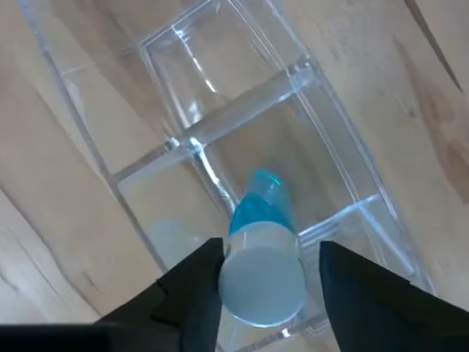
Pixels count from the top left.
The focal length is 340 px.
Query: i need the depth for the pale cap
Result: 8.6 cm
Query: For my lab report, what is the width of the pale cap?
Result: 2.1 cm
